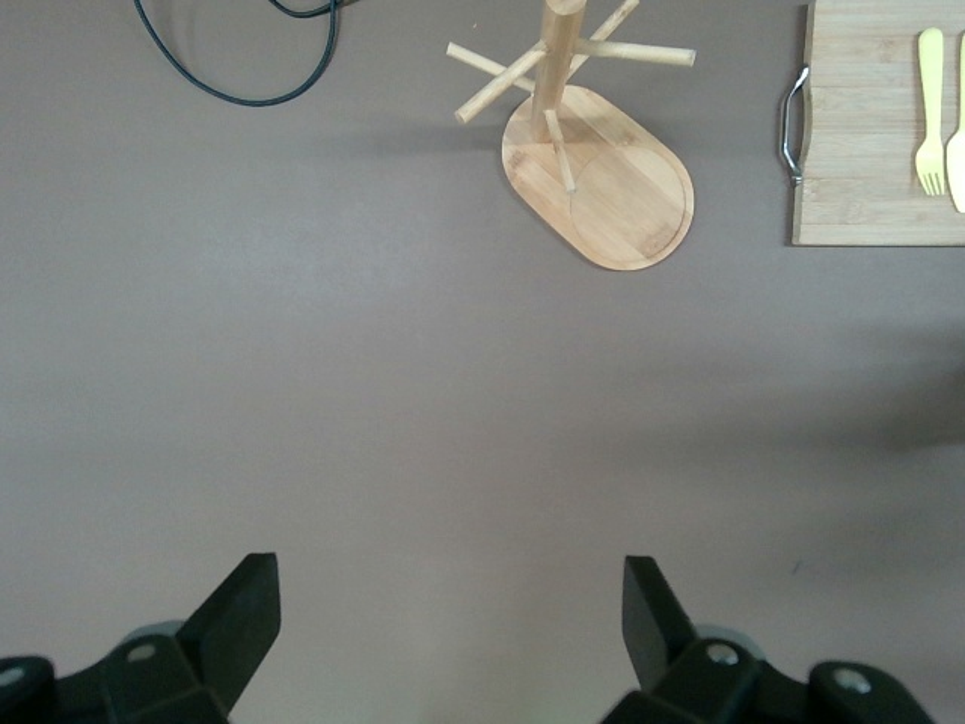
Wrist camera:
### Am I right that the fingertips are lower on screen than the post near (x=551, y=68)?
Yes.

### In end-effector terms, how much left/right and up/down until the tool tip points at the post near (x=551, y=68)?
Right 5.4 centimetres; up 24.9 centimetres.

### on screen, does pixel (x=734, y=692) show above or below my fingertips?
Below.

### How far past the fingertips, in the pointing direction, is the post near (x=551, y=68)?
Roughly 26.4 centimetres.

